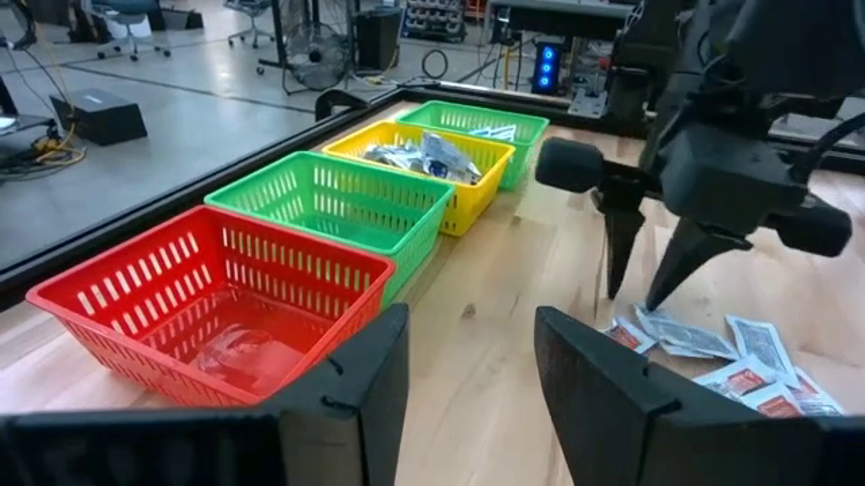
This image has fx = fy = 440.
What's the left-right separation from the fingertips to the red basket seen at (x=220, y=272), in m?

0.173 metres left

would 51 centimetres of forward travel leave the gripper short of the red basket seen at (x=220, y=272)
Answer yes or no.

no

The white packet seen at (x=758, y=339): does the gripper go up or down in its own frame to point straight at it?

down

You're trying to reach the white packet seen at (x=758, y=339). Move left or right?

right

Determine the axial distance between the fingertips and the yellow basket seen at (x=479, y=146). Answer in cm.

roughly 39.6 centimetres

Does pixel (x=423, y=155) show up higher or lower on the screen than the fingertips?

higher

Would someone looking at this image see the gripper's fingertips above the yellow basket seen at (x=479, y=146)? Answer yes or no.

no

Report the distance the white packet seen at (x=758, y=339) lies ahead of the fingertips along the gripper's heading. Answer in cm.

roughly 17.7 centimetres

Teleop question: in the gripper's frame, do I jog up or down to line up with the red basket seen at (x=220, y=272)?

down

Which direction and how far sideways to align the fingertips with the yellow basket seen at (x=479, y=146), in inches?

1.4 inches right

